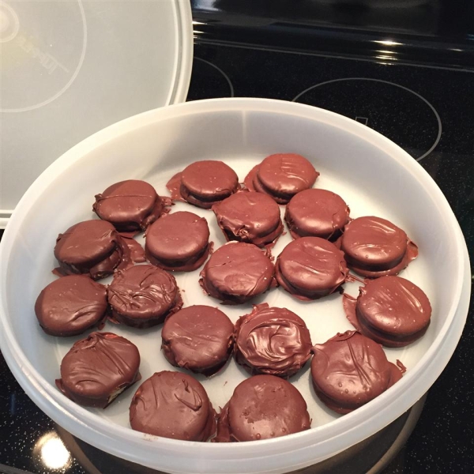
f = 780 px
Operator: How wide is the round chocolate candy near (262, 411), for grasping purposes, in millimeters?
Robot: That'd be about 45 mm.
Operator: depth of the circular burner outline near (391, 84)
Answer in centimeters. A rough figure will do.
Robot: I'd say 77 cm.
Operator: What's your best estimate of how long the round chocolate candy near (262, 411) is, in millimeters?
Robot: I make the round chocolate candy near (262, 411) about 64 mm.
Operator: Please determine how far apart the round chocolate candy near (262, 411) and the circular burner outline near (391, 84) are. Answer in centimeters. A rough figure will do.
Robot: Around 37 cm.
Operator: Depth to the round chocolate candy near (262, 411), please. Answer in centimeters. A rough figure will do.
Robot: Looks like 55 cm.
